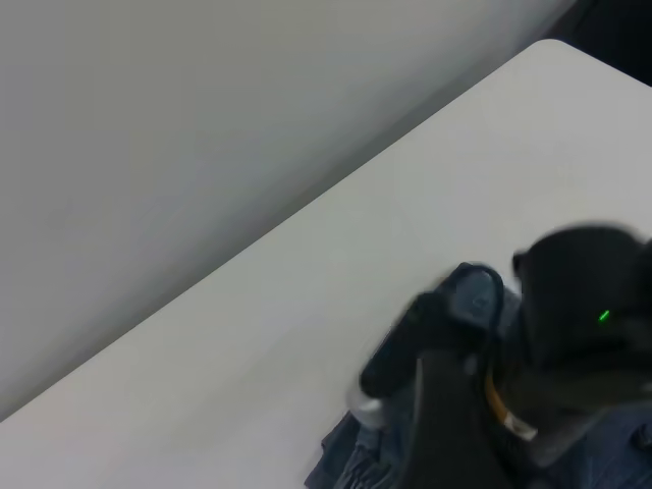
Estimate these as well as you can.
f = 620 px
Now determine: the grey wall near [153, 153] or the point at [572, 99], which is farther from the camera? Answer: the point at [572, 99]
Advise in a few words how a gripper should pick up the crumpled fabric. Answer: Pinch a raised fold and lift gently.
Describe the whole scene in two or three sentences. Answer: A plain white surface with a rounded corner runs diagonally across the view, next to a grey wall. Dark blue crumpled fabric lies on it near the bottom right. Blurry black gripper parts, one with a small green light, cover much of the fabric.
Work out how far the point at [164, 413] is from the camera's viewpoint. Round it. Answer: approximately 0.49 meters
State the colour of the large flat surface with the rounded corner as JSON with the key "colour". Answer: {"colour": "white"}
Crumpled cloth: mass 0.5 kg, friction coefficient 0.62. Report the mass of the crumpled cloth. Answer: The crumpled cloth has a mass of 0.5 kg.
Is the point at [311, 249] less than 0.27 meters out from the lens? True or false? Answer: false
